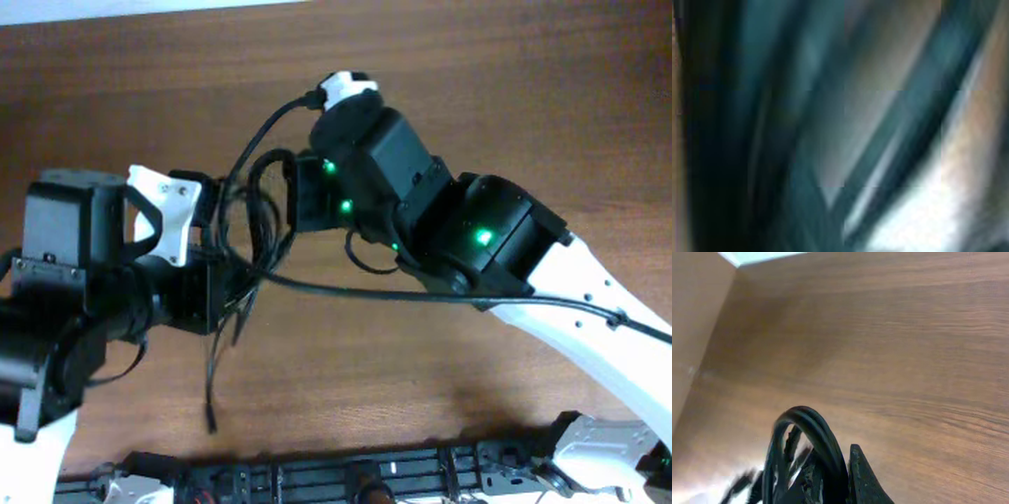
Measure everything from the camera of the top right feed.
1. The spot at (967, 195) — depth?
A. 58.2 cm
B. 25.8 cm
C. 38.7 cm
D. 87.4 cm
A
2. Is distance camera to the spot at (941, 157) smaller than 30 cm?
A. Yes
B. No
B
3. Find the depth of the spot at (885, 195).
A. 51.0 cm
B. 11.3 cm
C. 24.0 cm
A
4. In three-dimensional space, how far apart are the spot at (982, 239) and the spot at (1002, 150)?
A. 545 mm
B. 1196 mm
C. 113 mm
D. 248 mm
C
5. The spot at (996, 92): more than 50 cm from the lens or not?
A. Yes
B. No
A
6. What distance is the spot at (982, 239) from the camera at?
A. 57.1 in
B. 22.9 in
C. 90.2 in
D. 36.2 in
B
